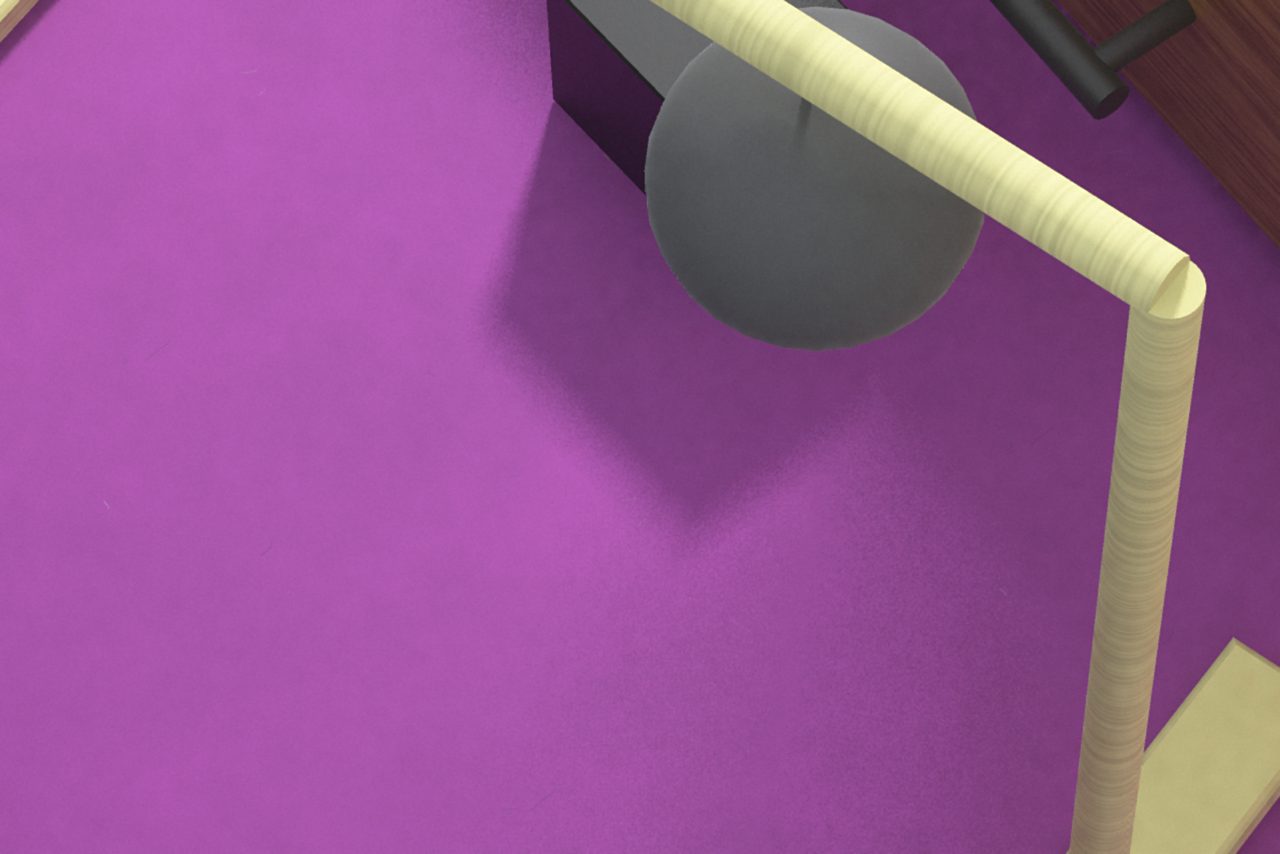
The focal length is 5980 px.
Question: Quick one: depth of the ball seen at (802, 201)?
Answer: 113 centimeters.

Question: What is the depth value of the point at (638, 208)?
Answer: 147 centimeters.

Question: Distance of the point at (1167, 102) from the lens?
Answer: 145 centimeters.

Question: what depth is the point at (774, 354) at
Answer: 145 centimeters.

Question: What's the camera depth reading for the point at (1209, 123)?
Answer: 144 centimeters.

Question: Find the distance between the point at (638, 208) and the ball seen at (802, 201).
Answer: 34 centimeters.

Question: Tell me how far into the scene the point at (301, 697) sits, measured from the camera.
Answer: 141 centimeters.

